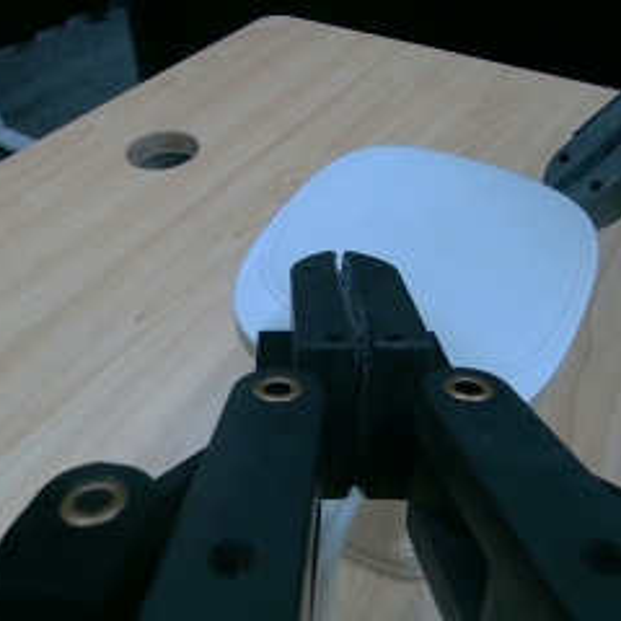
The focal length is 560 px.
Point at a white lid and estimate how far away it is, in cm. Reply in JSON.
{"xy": [485, 239], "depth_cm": 12.3}
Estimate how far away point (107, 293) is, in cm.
28.8
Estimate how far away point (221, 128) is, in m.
0.403
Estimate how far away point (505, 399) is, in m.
0.074
